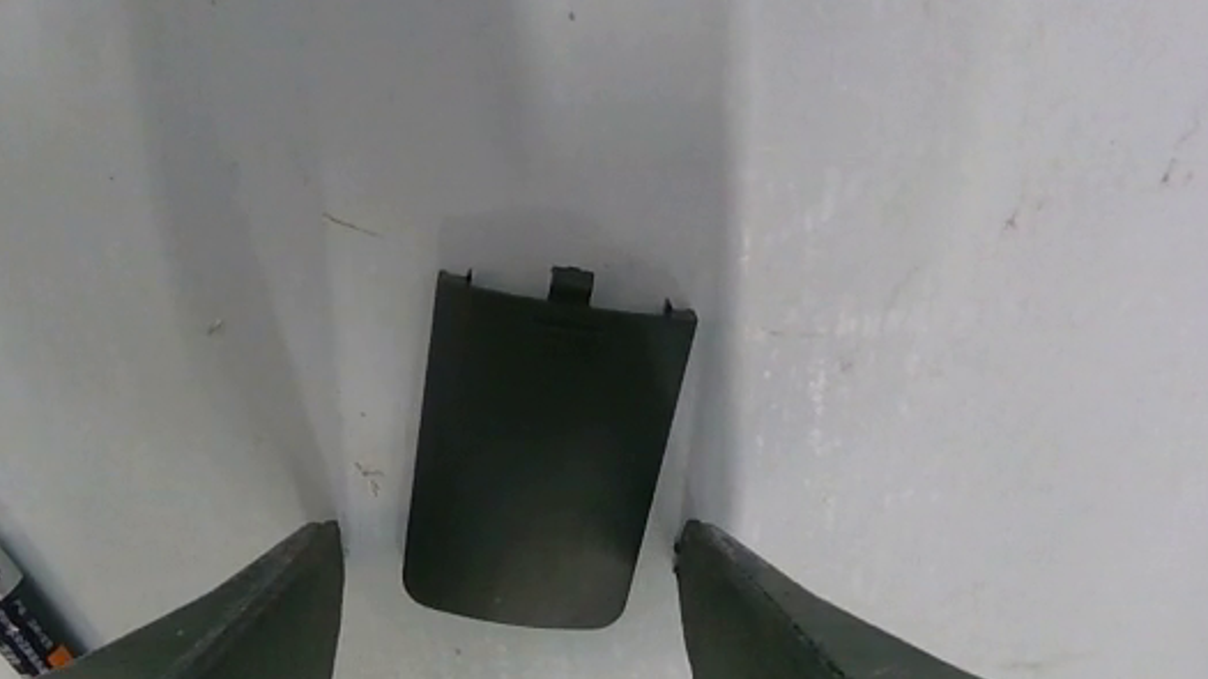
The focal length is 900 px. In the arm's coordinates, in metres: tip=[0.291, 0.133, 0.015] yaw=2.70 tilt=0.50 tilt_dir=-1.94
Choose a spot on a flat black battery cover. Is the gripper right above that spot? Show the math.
Flat black battery cover: pixel (551, 447)
Where the gripper would land: (508, 542)
Gap right in the picture ≈ 0.008 m
Gap up in the picture ≈ 0.019 m
Picture right, in the arm's axes = (cos(yaw), sin(yaw)) = (cos(2.70), sin(2.70)) = (-0.904, 0.427)
Picture up, in the arm's axes = (-sin(yaw), cos(yaw)) = (-0.427, -0.904)
Move = gap right * picture right + gap up * picture up = 0.008 * (-0.904, 0.427) + 0.019 * (-0.427, -0.904) = (-0.015, -0.014) m
New position = tip + move = (0.291, 0.133) + (-0.015, -0.014) = (0.276, 0.119) m
Length of the move = sqrt((-0.015)^2 + (-0.014)^2) = 0.021 m
Lined up (within 0.02 m)? 0.021 >= 0.02, so no
